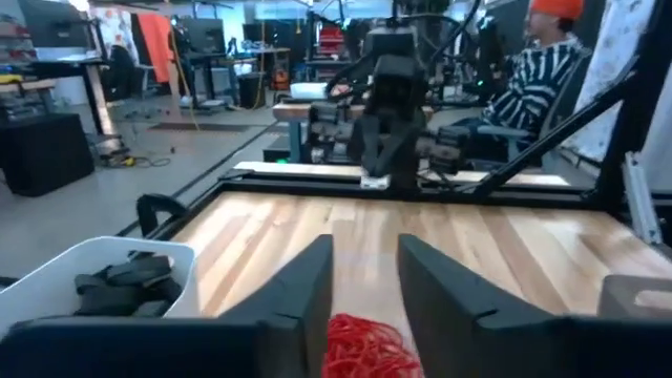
Left or right of the gripper: the white basket located at column 40, row 297? -> Left
Robot self-check: advance 8 cm in gripper direction; still short of the white basket located at column 40, row 297? Reply YES or NO. -> YES
In the gripper frame, what's the up/down move from the current aim to the white basket located at column 40, row 297? Measure in cm. -> 14.6 cm down
